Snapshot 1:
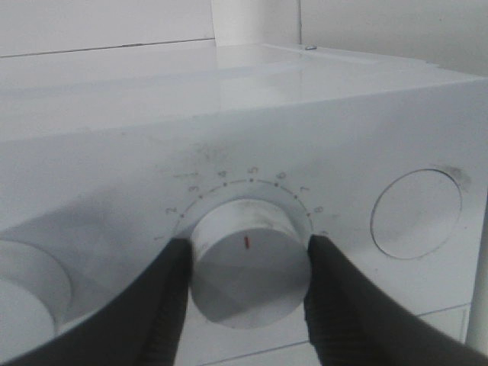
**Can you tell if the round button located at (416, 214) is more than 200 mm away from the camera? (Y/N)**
N

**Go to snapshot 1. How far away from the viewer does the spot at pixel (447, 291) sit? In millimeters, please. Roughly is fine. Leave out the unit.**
153

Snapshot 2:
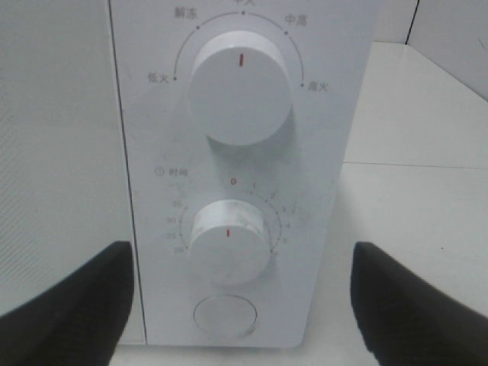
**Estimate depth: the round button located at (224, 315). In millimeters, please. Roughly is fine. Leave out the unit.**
216

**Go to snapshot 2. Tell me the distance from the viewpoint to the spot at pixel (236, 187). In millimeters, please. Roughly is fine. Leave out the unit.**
171

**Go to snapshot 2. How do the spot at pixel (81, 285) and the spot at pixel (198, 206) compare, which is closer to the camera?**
spot at pixel (81, 285)

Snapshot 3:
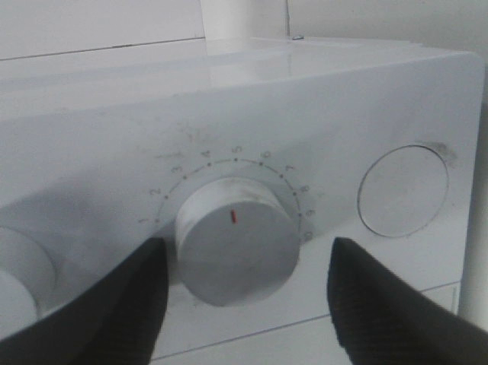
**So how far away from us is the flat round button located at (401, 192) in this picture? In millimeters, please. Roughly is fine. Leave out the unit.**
136

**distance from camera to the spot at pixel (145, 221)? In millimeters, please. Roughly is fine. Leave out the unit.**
119

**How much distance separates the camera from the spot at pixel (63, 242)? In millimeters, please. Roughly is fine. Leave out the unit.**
116

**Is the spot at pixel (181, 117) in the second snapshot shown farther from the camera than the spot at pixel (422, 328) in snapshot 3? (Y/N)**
Y

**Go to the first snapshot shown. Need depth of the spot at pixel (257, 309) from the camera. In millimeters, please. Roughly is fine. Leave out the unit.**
114

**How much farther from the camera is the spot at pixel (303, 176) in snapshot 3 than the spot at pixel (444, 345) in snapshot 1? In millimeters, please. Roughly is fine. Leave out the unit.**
59

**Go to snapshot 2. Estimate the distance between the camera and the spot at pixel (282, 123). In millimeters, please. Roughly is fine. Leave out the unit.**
137

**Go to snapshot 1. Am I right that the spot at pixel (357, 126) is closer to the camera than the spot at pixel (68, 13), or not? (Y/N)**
Y

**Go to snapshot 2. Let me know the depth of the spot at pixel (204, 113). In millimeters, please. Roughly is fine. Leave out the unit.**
135

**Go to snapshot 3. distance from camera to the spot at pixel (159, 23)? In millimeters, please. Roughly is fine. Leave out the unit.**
810

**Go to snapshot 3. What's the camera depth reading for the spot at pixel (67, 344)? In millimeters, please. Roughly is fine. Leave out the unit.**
64

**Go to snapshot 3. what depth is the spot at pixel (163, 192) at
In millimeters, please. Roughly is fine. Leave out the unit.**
117

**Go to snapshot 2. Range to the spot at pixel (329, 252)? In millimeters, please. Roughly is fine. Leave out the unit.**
332

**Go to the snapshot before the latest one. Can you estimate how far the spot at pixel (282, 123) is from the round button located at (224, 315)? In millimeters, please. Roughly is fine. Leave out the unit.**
129

